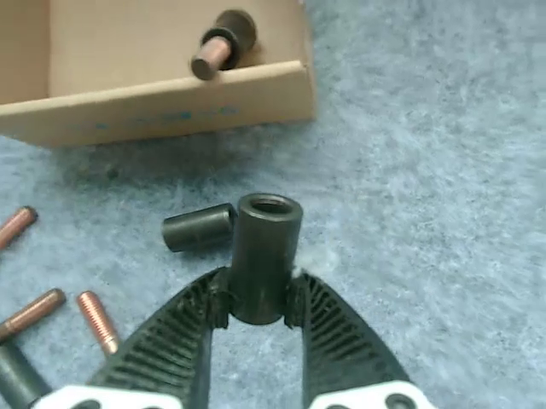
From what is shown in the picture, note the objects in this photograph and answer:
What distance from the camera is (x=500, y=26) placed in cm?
18.3

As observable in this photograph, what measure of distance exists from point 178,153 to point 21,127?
0.071 m

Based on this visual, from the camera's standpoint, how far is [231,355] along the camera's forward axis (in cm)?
18.6

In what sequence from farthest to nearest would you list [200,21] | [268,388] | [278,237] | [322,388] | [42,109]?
[200,21] > [268,388] > [42,109] > [278,237] > [322,388]

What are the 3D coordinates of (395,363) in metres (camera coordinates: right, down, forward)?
(0.025, 0.035, 0.086)

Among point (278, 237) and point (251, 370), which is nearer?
point (278, 237)

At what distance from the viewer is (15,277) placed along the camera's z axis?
0.211m

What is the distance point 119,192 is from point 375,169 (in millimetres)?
134

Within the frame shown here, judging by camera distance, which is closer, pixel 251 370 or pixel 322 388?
pixel 322 388

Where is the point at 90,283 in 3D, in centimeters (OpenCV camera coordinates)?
(-10.1, 4.1, 20.3)

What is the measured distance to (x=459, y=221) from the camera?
175mm

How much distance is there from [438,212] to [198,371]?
13.4 cm

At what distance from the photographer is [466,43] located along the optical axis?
0.605 ft

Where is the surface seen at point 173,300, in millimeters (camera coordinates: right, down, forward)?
(-30, 26, 105)

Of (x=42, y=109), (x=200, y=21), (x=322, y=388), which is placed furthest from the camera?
(x=200, y=21)

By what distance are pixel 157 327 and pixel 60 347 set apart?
145 mm

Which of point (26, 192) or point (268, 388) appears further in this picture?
point (26, 192)

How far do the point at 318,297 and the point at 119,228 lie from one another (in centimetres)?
13.6

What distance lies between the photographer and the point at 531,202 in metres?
0.171

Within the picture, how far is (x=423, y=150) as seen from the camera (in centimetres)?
18.2

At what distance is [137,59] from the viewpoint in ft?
0.699

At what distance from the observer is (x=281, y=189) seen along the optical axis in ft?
0.628

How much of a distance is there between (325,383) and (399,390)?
1.5 cm
